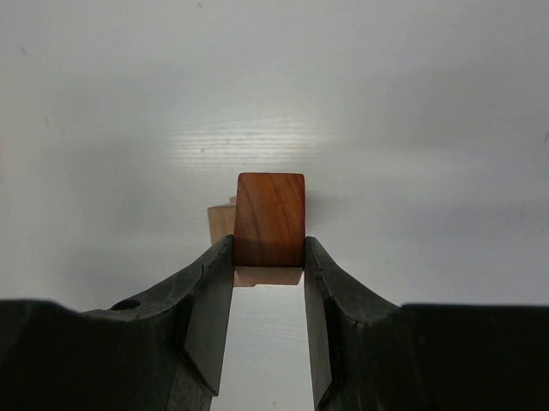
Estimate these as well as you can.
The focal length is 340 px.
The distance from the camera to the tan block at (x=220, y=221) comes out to 241 mm.
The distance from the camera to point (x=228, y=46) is 344 mm.
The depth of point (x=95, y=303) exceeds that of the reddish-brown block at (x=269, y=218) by 285 mm.
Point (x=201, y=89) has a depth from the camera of 357 mm.
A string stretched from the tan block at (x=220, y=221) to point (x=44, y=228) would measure 328 mm.
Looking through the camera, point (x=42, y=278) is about 445 mm away.
